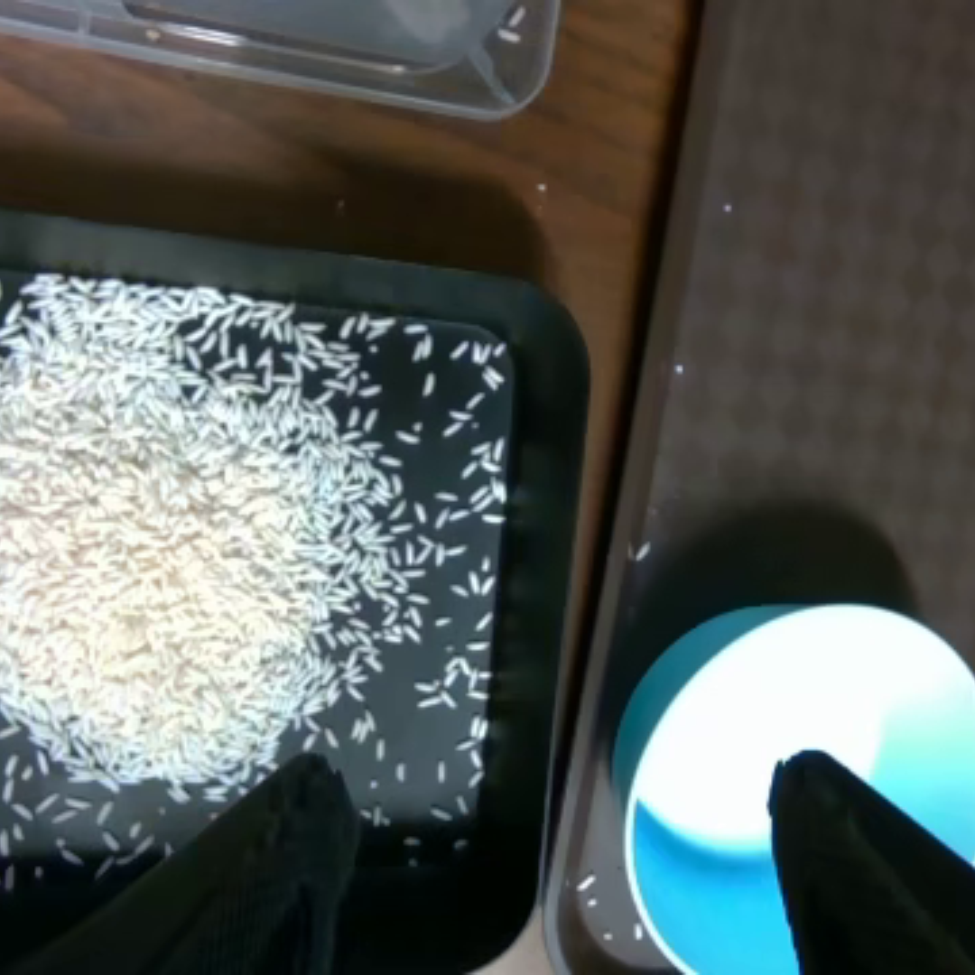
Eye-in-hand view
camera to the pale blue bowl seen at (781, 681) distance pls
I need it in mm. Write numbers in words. two hundred eighty-seven millimetres
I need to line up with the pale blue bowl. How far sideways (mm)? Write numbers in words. right seventy-six millimetres
